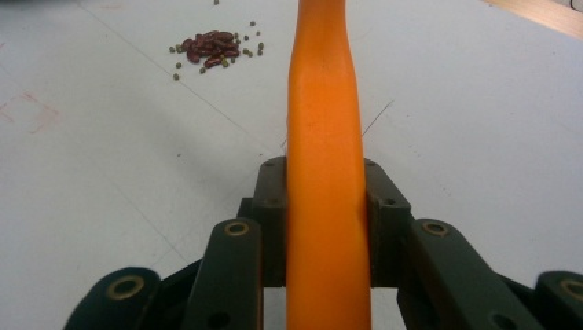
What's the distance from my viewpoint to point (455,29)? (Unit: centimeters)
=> Around 29.9 cm.
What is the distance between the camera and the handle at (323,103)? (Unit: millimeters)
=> Around 95 mm.
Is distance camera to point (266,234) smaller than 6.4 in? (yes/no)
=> Yes.
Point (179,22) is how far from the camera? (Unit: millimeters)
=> Around 292 mm.
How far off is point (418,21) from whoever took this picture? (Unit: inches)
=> Around 11.9 in.
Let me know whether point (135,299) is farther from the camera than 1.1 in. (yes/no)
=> Yes.
